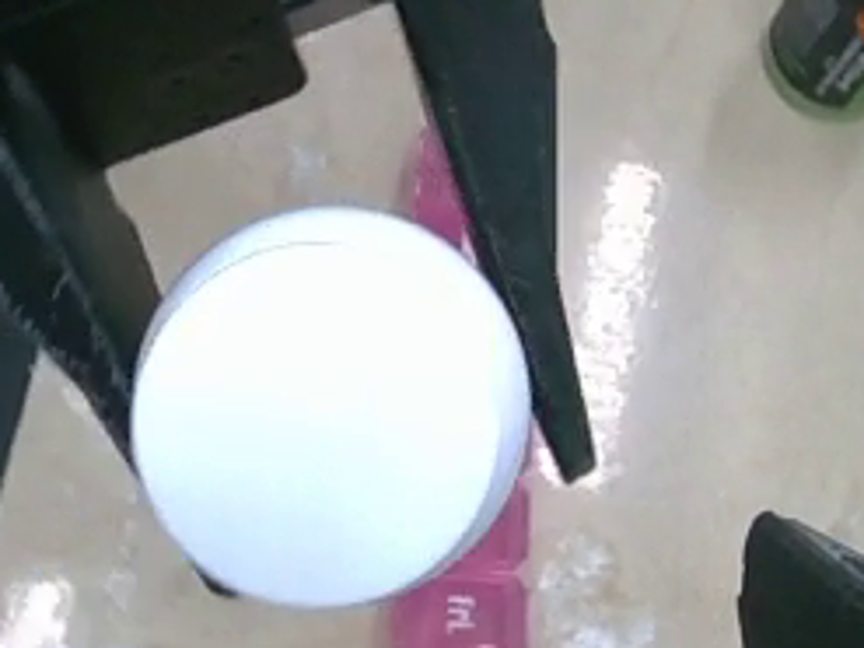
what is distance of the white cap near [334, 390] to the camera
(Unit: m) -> The white cap near [334, 390] sits about 0.144 m away.
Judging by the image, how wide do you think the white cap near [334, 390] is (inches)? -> 1.7 in
